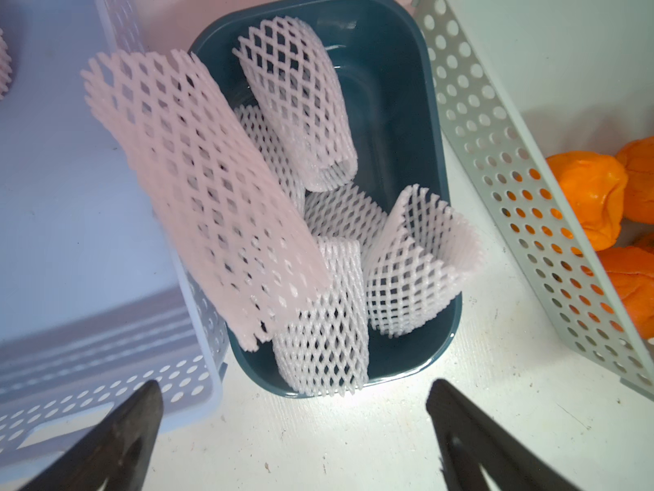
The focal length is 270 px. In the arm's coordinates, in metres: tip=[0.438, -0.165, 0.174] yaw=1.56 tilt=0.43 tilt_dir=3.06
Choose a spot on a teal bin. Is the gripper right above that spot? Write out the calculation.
Teal bin: pixel (368, 33)
Where the gripper would land: (292, 325)
Offset right in the picture ≈ 0.057 m
Offset up in the picture ≈ 0.186 m
Picture right, in the arm's axes = (cos(yaw), sin(yaw)) = (cos(1.56), sin(1.56)) = (0.011, 1.000)
Picture up, in the arm's axes = (-sin(yaw), cos(yaw)) = (-1.000, 0.011)
Move = offset right · picture right + offset up · picture up = 0.057 · (0.011, 1.000) + 0.186 · (-1.000, 0.011) = (-0.185, 0.059) m
Goal = tip + move = (0.438, -0.165) + (-0.185, 0.059) = (0.253, -0.106) m
Length of the move = √((-0.185)² + 0.059²) = 0.194 m
Lined up (within 0.02 m)? 0.194 ≥ 0.02, so no
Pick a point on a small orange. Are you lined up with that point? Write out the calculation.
Small orange: pixel (589, 174)
Where the gripper would land: (292, 325)
Offset right in the picture ≈ 0.210 m
Offset up in the picture ≈ 0.089 m
Picture right, in the arm's axes = (cos(yaw), sin(yaw)) = (cos(1.56), sin(1.56)) = (0.011, 1.000)
Picture up, in the arm's axes = (-sin(yaw), cos(yaw)) = (-1.000, 0.011)
Move = offset right · picture right + offset up · picture up = 0.210 · (0.011, 1.000) + 0.089 · (-1.000, 0.011) = (-0.087, 0.211) m
Goal = tip + move = (0.438, -0.165) + (-0.087, 0.211) = (0.351, 0.046) m
Length of the move = √((-0.087)² + 0.211²) = 0.228 m
Lined up (within 0.02 m)? 0.228 ≥ 0.02, so no
